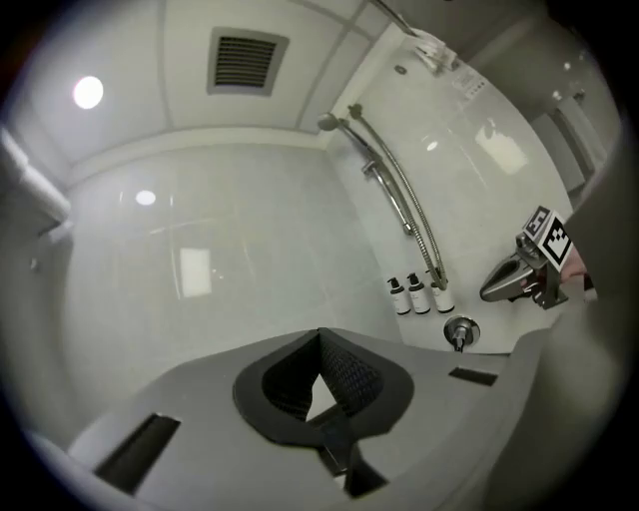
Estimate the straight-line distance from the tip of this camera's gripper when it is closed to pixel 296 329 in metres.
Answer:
0.42

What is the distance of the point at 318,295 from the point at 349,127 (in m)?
0.82

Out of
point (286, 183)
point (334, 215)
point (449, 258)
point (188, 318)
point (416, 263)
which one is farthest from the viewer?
point (334, 215)

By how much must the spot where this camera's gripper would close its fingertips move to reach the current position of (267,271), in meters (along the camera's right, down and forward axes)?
(-0.172, 0.010, 0.378)

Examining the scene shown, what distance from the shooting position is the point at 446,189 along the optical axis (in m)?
0.39

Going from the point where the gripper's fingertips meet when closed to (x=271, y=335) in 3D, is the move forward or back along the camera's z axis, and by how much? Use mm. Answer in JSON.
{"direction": "forward", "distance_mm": 323}

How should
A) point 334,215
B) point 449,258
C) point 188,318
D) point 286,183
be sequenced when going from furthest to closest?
point 334,215 → point 286,183 → point 449,258 → point 188,318

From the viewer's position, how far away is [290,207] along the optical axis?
1.964ft

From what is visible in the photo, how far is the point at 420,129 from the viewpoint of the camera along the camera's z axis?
1.255ft

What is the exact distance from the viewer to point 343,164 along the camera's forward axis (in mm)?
744

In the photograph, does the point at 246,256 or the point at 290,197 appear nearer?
the point at 246,256

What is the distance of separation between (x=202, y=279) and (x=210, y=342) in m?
0.19

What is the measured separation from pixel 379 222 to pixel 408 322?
0.50m

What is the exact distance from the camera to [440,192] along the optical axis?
1.335 feet

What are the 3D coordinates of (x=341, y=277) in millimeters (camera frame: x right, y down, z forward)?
(104, 102, 608)

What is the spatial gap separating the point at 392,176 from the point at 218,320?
2.655 feet

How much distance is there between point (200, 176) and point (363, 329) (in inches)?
35.84

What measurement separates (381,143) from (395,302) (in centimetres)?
66.8

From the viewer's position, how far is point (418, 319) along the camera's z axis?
57.2 cm

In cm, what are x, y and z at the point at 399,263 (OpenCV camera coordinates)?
(36.8, 4.9, 61.8)

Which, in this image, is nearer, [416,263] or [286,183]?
[416,263]

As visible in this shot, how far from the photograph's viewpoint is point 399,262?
61.7 cm

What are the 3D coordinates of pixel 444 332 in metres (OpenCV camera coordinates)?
(0.519, 0.324, 0.461)

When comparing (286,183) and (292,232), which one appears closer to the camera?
(292,232)

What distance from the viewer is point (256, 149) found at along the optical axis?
613 millimetres

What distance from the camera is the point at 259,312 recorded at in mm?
440

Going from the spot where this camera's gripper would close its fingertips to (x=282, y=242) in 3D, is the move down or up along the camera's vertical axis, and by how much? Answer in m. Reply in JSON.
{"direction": "up", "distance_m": 0.093}
